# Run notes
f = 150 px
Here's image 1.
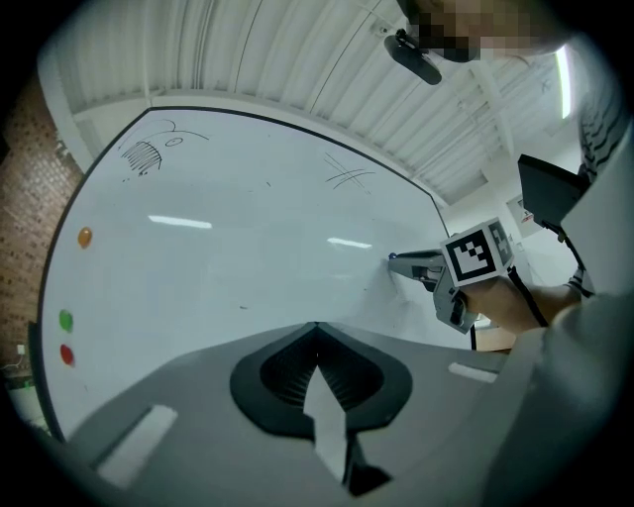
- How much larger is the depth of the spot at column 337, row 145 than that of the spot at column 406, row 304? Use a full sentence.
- How much farther the spot at column 337, row 145 is than the spot at column 406, row 304 from the camera: 12.6 cm.
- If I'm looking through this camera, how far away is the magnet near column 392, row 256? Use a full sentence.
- The magnet near column 392, row 256 has a depth from the camera of 29.2 cm.
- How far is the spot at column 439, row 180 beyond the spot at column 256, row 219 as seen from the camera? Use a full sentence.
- The spot at column 439, row 180 sits deeper in the scene than the spot at column 256, row 219, by 196.0 cm.
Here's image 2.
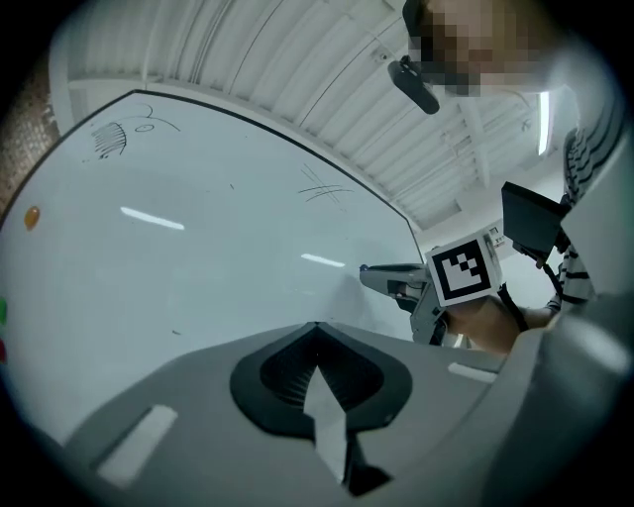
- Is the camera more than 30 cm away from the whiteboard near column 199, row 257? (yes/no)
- No.
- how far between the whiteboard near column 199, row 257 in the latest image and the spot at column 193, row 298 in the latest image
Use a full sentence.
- Going straight from the whiteboard near column 199, row 257 in the latest image to the spot at column 193, row 298 in the latest image covers 4.6 cm.
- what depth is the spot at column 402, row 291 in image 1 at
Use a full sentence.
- Relative to the camera, the spot at column 402, row 291 in image 1 sits at a depth of 29.2 cm.
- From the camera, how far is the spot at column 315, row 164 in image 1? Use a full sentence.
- By my estimate, the spot at column 315, row 164 in image 1 is 32.4 cm from the camera.
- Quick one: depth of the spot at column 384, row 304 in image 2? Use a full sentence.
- The spot at column 384, row 304 in image 2 sits 30.7 cm from the camera.
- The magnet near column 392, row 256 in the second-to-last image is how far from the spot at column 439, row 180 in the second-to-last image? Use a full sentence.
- The estimated distance from the magnet near column 392, row 256 in the second-to-last image to the spot at column 439, row 180 in the second-to-last image is 313.6 cm.
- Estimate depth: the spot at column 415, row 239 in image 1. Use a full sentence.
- Relative to the camera, the spot at column 415, row 239 in image 1 sits at a depth of 39.7 cm.
